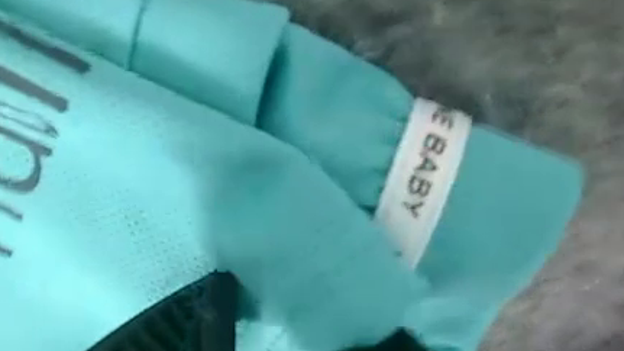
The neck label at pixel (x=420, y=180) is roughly 1.2 cm across.
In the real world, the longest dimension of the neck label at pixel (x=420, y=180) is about 2.7 cm.
